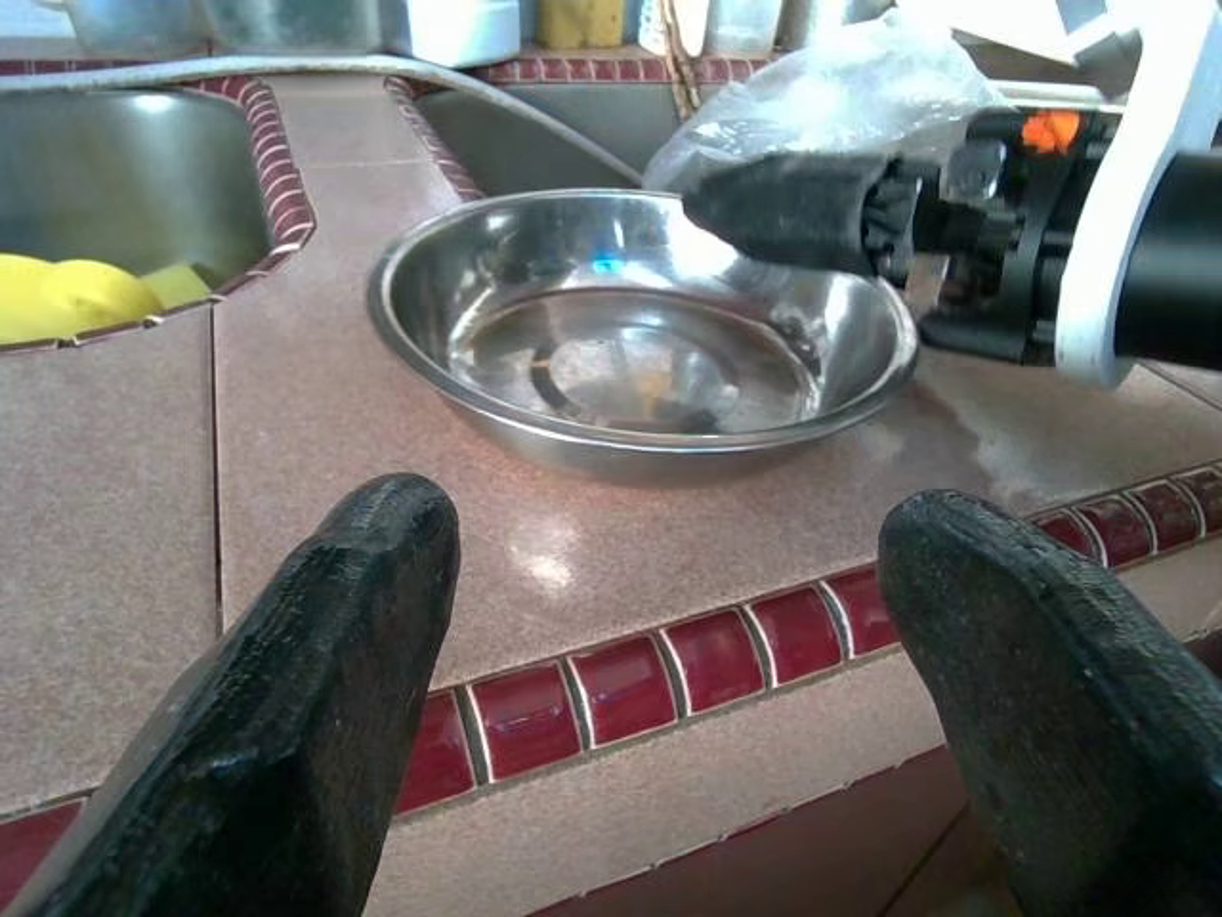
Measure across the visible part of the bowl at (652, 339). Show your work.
True size: about 12.7 cm
Opposite edges: (369, 292), (904, 381)
Apparent size = sqrt((904 - 369)^2 + (381 - 292)^2) = 542 px
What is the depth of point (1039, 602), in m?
0.071
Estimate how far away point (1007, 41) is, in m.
0.527
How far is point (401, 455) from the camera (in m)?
0.187
